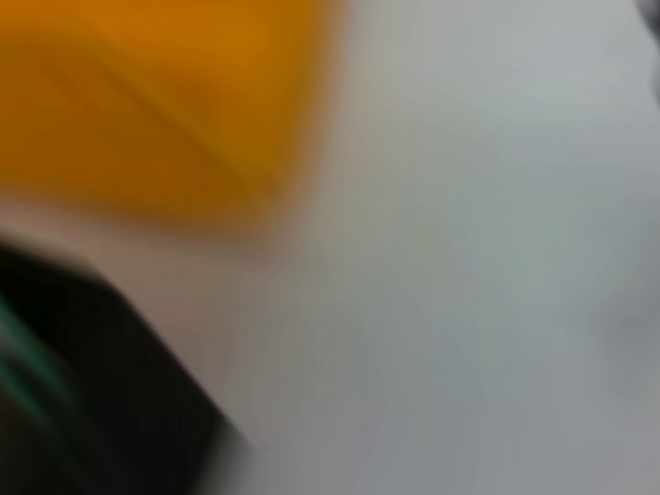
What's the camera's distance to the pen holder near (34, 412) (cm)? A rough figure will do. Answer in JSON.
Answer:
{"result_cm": 23}
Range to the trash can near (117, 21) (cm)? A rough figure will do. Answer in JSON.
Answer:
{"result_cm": 43}
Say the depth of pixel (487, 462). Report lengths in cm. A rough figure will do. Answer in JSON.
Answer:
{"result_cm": 30}
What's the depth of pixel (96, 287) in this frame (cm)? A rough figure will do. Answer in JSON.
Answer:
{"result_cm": 23}
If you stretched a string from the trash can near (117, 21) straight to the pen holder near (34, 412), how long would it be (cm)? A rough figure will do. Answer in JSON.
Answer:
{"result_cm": 26}
